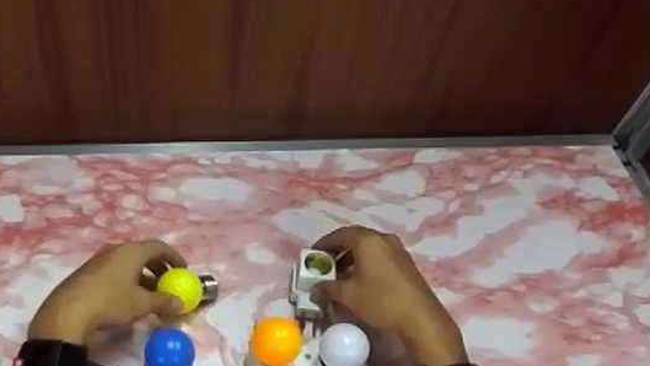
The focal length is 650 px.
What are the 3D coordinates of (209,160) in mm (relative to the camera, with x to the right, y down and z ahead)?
(-141, -28, 786)

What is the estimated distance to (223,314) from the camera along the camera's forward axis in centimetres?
64.1

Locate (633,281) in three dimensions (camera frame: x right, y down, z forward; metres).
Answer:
(0.339, 0.114, 0.783)

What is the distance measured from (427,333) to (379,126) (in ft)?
1.29

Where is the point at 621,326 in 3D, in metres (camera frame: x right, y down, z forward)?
(0.310, 0.155, 0.735)

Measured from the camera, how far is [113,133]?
79.4 centimetres

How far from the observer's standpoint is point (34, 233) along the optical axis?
0.66m

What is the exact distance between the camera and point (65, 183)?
0.72 metres

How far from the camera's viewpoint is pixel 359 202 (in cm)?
78.5

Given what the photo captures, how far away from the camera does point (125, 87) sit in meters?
0.76

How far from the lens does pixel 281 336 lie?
0.55 m

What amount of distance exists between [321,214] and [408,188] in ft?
0.40

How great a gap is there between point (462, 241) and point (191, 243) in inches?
12.18

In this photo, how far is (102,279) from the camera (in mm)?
512

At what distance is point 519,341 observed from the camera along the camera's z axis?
27.37 inches
